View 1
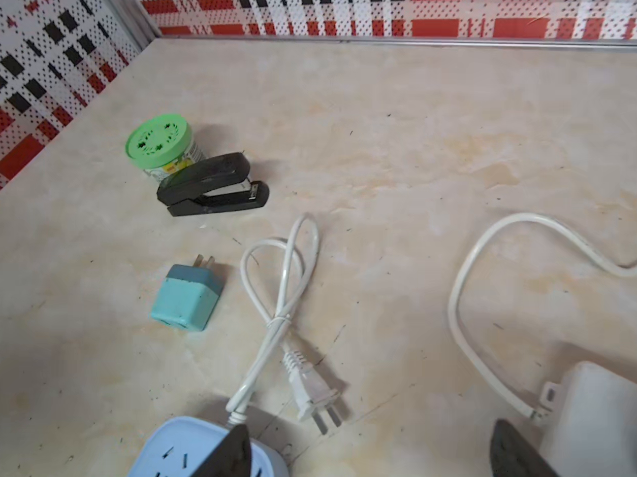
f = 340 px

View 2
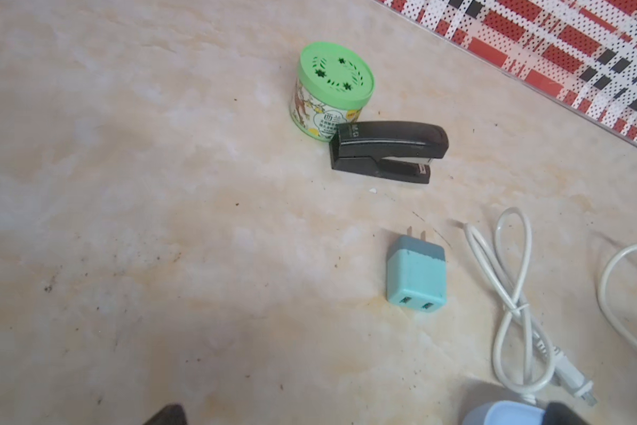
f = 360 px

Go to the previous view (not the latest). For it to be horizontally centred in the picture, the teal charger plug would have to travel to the right.
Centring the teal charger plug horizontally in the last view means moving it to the left.
